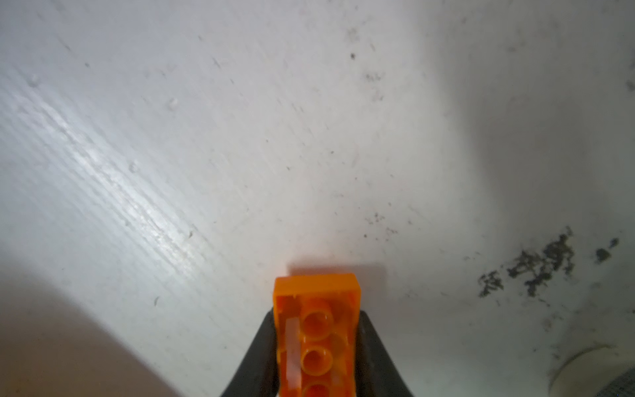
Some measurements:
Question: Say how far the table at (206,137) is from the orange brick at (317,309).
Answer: 0.067 m

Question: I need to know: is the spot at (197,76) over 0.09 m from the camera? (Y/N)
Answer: N

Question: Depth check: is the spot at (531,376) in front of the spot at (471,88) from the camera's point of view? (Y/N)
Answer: N

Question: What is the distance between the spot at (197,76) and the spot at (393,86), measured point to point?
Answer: 0.066 m

